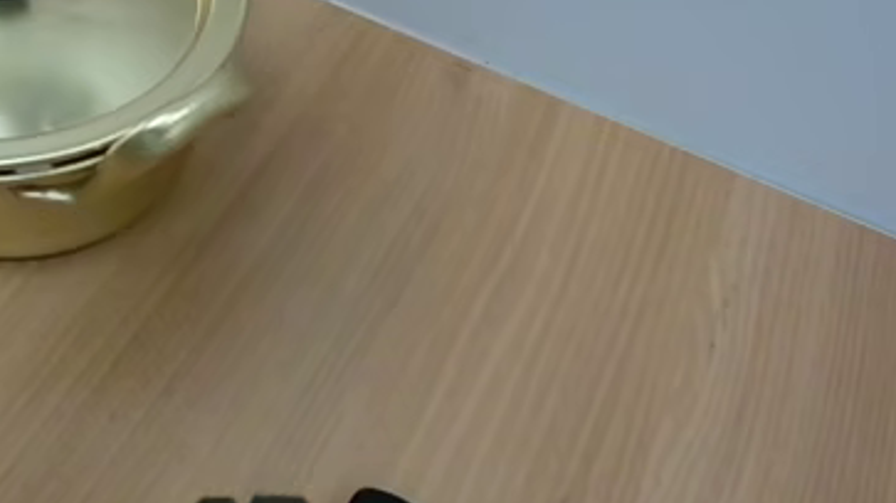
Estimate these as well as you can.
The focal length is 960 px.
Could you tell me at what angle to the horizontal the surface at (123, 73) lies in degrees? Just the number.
1

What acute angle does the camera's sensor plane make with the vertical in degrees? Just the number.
52

